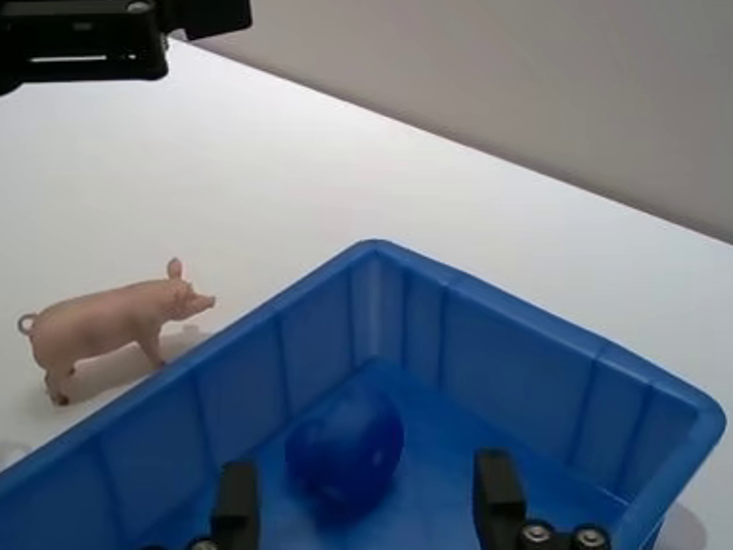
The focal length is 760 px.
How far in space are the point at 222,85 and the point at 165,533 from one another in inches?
18.57

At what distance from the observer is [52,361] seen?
0.363m

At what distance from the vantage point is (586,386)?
0.313 metres

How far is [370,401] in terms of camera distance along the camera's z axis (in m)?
0.317

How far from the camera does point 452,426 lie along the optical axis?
0.362 m

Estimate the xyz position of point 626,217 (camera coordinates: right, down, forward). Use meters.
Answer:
(0.175, -0.038, 0.513)

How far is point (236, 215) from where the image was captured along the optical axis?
524mm

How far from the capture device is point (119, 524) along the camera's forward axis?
0.982 ft

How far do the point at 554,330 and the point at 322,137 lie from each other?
0.341m

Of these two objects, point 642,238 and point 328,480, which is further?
point 642,238

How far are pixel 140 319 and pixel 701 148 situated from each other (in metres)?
0.360

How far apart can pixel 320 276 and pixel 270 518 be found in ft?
0.358

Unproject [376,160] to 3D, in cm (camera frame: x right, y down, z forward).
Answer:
(0.7, -8.7, 58.0)

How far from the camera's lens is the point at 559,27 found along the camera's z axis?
514mm

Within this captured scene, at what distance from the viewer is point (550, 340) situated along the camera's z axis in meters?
0.315

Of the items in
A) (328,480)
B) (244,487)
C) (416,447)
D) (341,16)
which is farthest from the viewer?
(341,16)

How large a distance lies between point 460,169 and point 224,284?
20.5 cm

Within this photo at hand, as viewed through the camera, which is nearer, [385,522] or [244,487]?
[244,487]

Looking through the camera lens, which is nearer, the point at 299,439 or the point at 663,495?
the point at 663,495

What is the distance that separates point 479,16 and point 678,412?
0.357m

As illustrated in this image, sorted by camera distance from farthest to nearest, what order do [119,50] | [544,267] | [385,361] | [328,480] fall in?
[544,267]
[385,361]
[328,480]
[119,50]

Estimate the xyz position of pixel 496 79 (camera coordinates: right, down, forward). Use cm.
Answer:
(9.6, -14.4, 56.5)

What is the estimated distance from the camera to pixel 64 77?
7.24 inches
